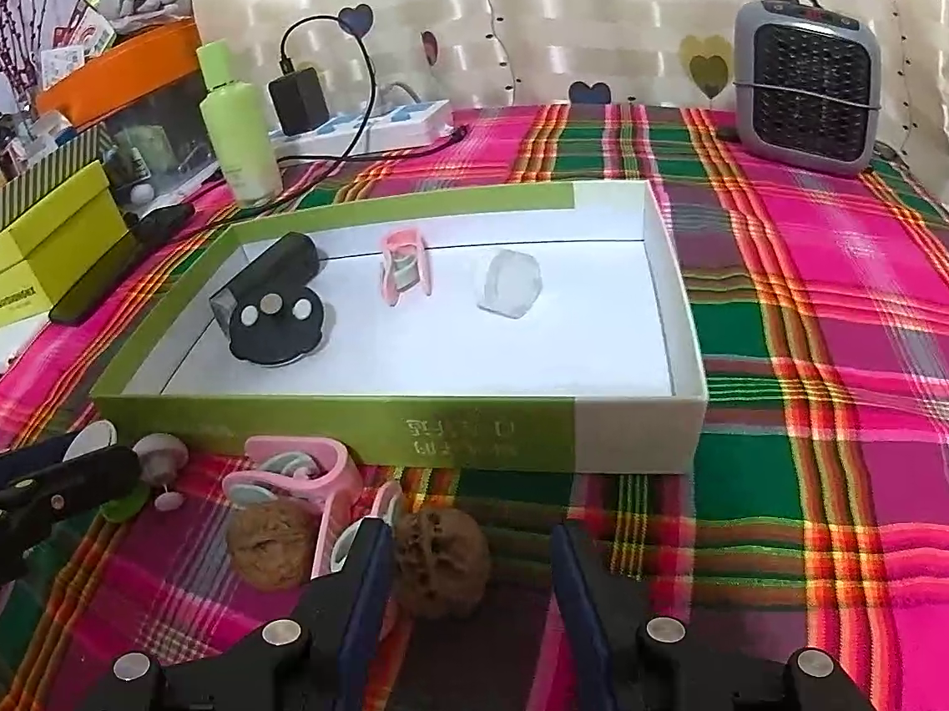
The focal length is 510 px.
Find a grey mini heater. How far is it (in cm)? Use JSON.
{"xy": [806, 65], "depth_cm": 24.5}
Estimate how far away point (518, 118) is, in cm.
44.3
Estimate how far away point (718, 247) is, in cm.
23.8
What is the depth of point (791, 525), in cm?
13.2
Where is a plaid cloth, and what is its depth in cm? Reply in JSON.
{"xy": [899, 494], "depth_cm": 12.7}
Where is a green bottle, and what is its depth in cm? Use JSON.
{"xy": [231, 110], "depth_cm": 33.3}
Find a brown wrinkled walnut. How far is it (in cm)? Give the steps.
Pixel: (440, 543)
Edges: (441, 617), (443, 509)
Size in pixels = sqrt((443 - 441)**2 + (617 - 509)**2) = 108 px
Actual size ~ 2.8 cm
Distance from the camera = focal length * actual size / size in pixels = 510 * 2.8 / 108 = 13.2 cm
